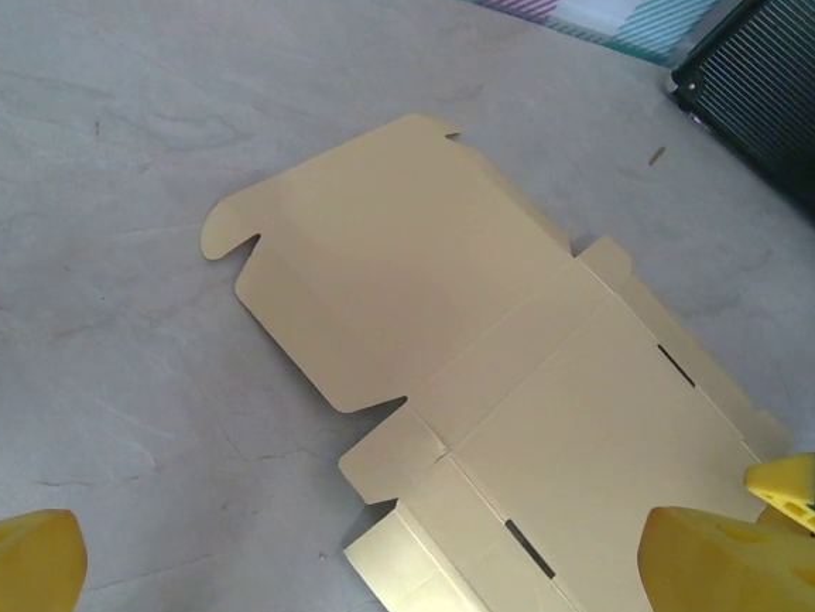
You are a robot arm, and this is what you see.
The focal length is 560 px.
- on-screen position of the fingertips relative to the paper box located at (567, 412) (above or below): below
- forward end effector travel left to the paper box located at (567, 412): 25 cm
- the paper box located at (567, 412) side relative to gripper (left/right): right
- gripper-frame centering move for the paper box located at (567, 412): right 14 cm, down 15 cm
